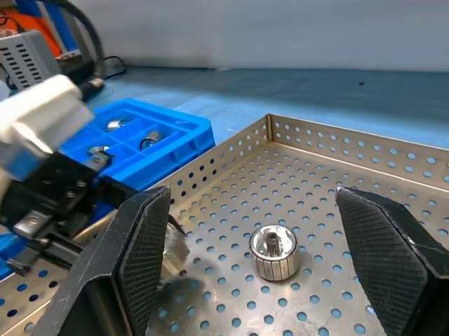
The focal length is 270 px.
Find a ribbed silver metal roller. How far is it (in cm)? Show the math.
Pixel: (275, 253)
Endpoints: (270, 224), (279, 280)
Size in the image = √((279 − 270)² + (280 − 224)²) = 57 px
Real size ≈ 3.7 cm
Depth = focal length × real size ÷ size in the image = 270 × 3.7 ÷ 57 = 17.5 cm
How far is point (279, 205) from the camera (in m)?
0.250
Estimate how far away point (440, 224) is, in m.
0.200
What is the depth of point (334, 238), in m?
0.206
